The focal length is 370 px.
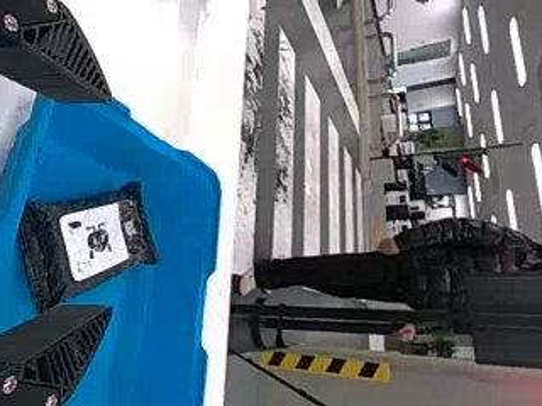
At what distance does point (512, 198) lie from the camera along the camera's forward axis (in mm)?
6188

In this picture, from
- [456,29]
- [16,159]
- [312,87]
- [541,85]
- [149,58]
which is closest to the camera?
[16,159]

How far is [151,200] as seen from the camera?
430mm

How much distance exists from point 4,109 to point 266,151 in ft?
8.167

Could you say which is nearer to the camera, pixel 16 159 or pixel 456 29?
pixel 16 159

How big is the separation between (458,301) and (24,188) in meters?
2.228

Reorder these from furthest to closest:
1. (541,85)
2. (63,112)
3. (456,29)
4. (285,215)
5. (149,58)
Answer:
(456,29)
(541,85)
(285,215)
(149,58)
(63,112)

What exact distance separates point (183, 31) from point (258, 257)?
206.9 centimetres

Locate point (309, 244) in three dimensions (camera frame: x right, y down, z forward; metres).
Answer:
(0.359, 0.401, 3.590)

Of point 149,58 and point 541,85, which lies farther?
point 541,85

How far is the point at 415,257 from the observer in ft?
6.864

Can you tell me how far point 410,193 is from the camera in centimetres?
730.3

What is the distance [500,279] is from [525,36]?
17.537ft

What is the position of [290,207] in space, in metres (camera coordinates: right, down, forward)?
(0.158, 0.036, 3.155)

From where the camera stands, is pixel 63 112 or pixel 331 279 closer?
pixel 63 112

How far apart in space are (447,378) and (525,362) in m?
0.706

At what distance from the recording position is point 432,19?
292.54 inches

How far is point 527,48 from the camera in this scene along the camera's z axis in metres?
5.317

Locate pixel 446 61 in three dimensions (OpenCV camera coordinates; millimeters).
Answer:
(3442, -2797, 7470)

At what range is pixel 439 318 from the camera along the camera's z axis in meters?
1.406

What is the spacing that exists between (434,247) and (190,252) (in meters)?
1.960

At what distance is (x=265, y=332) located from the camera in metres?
2.484

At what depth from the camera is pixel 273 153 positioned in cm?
289.1
